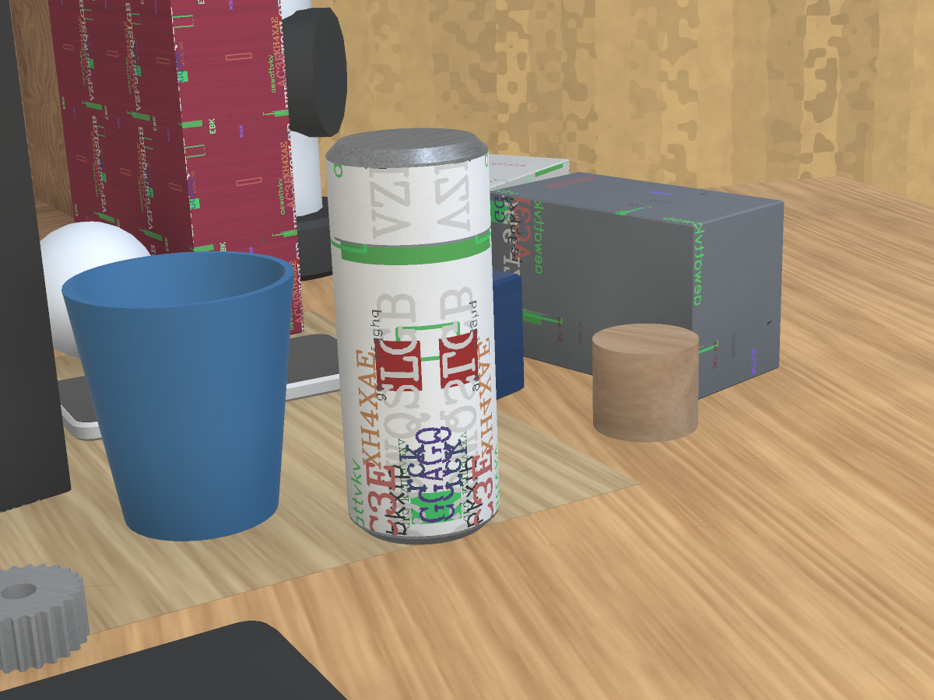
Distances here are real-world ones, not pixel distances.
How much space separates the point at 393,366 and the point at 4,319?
0.149m

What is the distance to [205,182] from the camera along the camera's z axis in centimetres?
68.0

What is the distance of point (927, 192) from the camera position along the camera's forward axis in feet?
11.039

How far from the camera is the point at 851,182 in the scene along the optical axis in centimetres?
106.1

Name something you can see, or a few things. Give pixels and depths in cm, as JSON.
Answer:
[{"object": "can", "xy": [415, 331], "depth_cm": 45.5}, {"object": "cylinder", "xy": [645, 382], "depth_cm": 55.8}]

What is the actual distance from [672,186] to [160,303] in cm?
25.8

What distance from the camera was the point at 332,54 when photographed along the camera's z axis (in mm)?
836

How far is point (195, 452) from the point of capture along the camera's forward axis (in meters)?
0.477

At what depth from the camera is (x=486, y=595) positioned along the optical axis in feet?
1.459

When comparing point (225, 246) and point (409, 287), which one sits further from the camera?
point (225, 246)

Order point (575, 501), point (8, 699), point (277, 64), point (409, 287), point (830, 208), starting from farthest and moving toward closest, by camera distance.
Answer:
point (830, 208), point (277, 64), point (575, 501), point (409, 287), point (8, 699)

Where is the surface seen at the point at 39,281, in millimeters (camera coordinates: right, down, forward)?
(-154, -24, 512)

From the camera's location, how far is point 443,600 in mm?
442

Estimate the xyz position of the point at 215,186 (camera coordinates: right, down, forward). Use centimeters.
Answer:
(-12.0, -7.9, 68.4)

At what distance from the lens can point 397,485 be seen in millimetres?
472

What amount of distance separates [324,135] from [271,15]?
0.156 m

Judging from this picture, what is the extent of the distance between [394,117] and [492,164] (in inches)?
114.99

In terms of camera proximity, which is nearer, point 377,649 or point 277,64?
point 377,649
